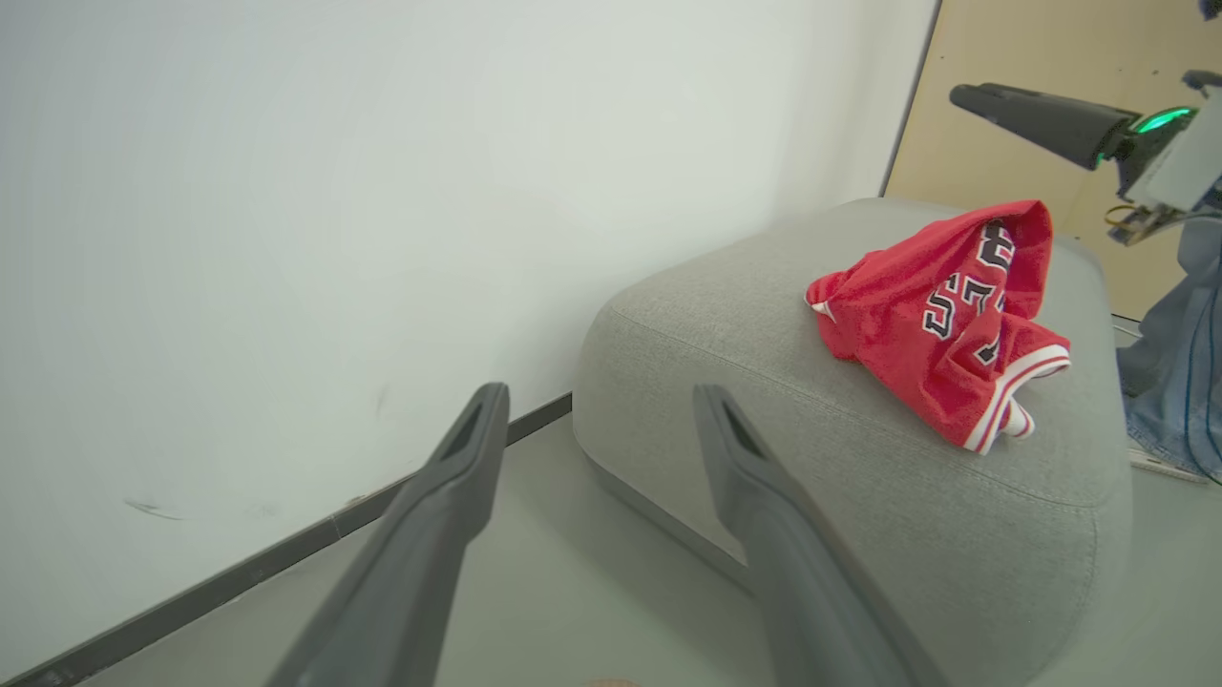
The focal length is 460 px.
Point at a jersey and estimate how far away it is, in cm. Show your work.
Location: (927, 311)
Endpoints: (916, 234), (1005, 433)
Apparent size = √((1005 - 916)² + (433 - 234)²) = 218 px
True size ≈ 17.9 cm
Distance from the camera = focal length × true size / apparent size = 460 × 17.9 / 218 = 37.8 cm
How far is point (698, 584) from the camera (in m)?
0.628
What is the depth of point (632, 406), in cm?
56.5
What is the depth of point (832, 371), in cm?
44.0
